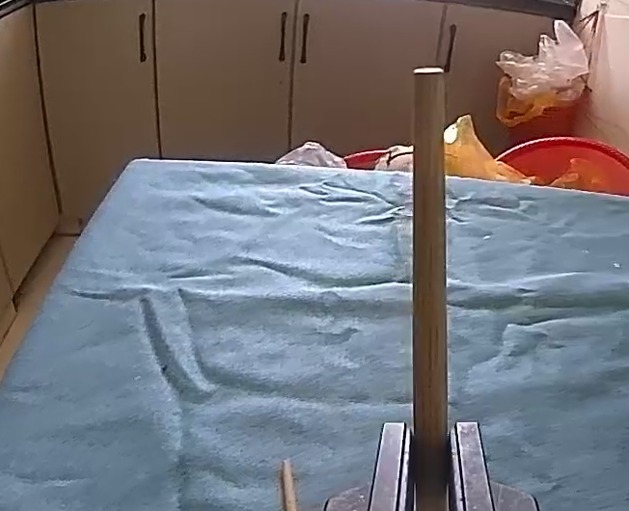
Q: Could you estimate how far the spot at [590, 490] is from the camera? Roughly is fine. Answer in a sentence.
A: From the lens, the spot at [590, 490] is about 31 cm away.
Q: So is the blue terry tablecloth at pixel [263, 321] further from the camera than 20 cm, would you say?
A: yes
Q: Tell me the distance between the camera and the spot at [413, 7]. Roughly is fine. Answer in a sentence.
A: From where the picture was taken, the spot at [413, 7] is about 138 cm away.
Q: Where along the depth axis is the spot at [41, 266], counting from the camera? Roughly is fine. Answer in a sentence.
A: Measured from the camera, the spot at [41, 266] is 166 cm away.
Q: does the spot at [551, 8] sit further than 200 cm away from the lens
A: no
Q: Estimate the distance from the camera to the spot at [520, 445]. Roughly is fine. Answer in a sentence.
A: The spot at [520, 445] appears at a camera distance of 34 cm.
